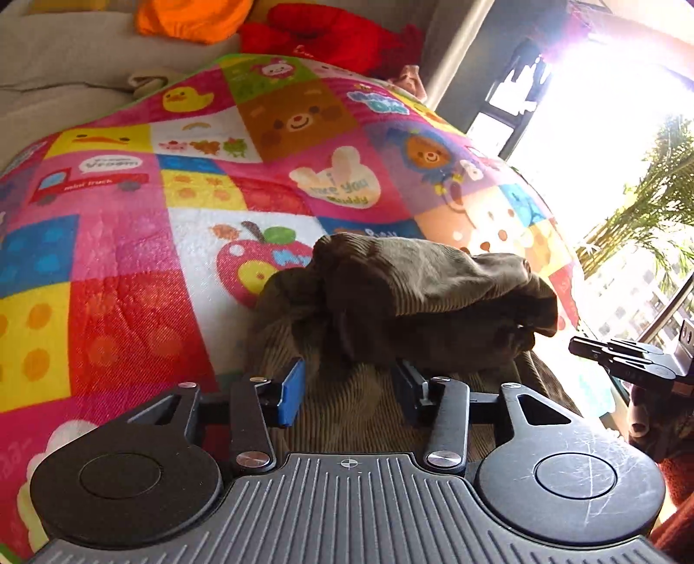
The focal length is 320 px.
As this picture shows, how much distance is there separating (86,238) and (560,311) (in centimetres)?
69.7

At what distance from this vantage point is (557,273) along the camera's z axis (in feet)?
1.76

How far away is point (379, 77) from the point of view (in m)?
0.85

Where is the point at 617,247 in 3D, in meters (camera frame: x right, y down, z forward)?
(1.648, -0.258, 1.480)

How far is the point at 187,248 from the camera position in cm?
26.8

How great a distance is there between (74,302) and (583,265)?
7.159ft

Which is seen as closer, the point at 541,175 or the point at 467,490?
the point at 467,490

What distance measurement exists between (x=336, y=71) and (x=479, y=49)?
70.1 cm

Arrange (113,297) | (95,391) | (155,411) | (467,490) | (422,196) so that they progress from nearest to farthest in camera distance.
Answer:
1. (467,490)
2. (155,411)
3. (95,391)
4. (113,297)
5. (422,196)

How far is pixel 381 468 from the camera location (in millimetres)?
59

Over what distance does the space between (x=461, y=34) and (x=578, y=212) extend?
192.9 cm

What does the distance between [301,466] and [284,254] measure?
0.939 feet

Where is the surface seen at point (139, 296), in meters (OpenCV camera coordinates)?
(-0.155, 0.005, 0.205)

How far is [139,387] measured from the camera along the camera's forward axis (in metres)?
0.16

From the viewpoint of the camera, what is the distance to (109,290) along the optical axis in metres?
0.20

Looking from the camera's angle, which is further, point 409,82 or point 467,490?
point 409,82

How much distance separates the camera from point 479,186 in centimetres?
55.9

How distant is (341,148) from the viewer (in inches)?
21.86

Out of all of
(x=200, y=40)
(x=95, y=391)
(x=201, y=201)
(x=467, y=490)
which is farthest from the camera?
(x=200, y=40)

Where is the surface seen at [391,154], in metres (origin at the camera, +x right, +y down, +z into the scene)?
(0.079, -0.246, 0.554)

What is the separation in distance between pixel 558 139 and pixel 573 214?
701 mm

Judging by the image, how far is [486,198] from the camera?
0.56 meters

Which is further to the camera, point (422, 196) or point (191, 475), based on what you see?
point (422, 196)
